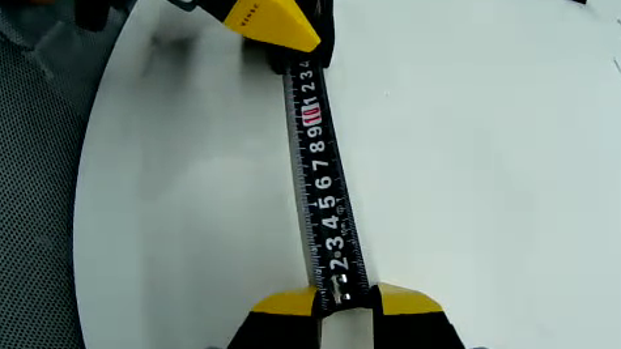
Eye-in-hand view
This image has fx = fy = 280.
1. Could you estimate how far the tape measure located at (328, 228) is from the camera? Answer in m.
approximately 0.125 m
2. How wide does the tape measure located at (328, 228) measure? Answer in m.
approximately 0.023 m
